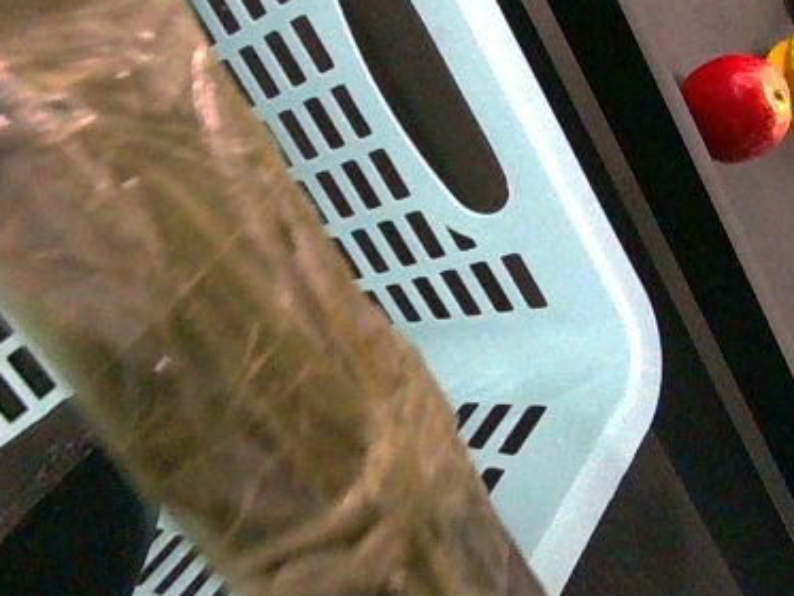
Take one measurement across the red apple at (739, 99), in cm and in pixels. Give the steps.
Real span ≈ 9.0 cm
Opposite edges: (720, 58), (763, 151)
Span in pixels = √((763 - 720)² + (151 - 58)²) = 102 px
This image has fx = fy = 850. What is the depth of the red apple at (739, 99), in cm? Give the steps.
Distance from the camera = focal length · real span / span in pixels = 850 · 9.0 / 102 = 75.0 cm
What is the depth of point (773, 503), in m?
0.630
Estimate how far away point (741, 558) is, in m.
0.682
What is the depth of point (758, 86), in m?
0.734
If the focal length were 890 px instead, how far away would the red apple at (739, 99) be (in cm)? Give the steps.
Distance from the camera = focal length · real span / span in pixels = 890 · 9.0 / 102 = 78.5 cm
